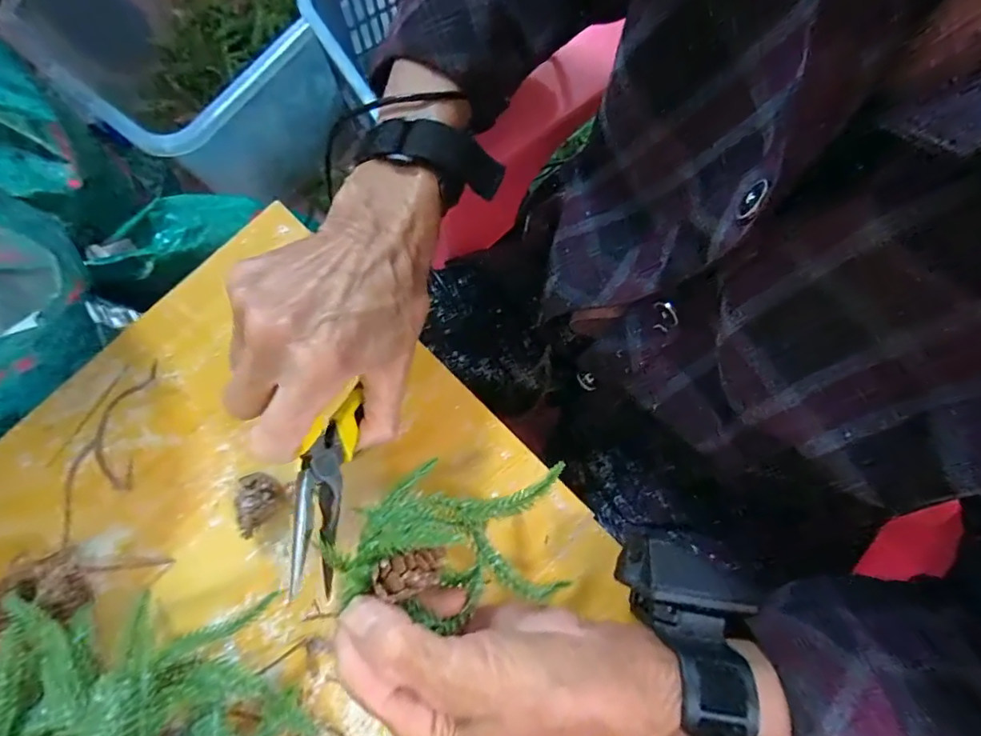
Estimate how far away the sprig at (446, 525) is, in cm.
21.7
